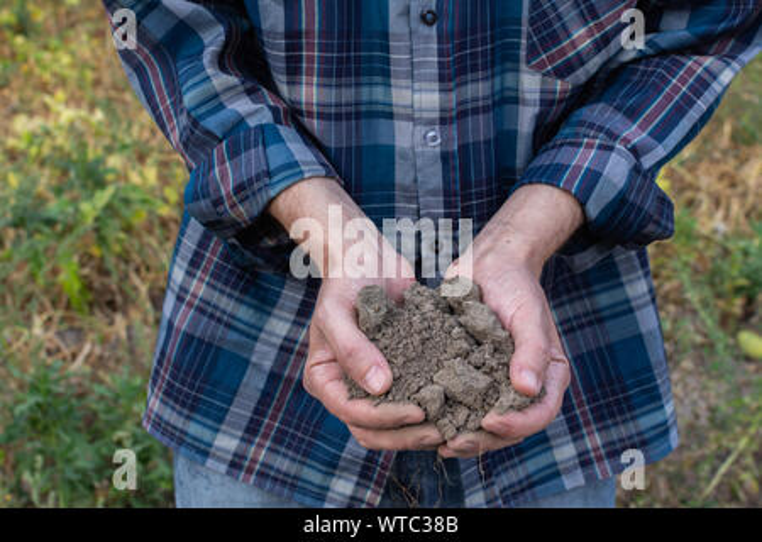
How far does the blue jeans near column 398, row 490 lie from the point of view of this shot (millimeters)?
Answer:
Approximately 991 mm.
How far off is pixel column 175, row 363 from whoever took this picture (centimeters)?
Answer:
Depth: 97.4 cm.
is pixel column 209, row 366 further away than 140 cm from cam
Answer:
Nope.
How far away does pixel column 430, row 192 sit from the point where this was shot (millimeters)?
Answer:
915 mm, roughly.
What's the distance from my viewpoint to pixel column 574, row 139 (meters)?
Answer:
About 0.893 m.
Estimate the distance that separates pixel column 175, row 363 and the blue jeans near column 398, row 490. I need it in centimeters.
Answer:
About 22.2 cm, straight-line.
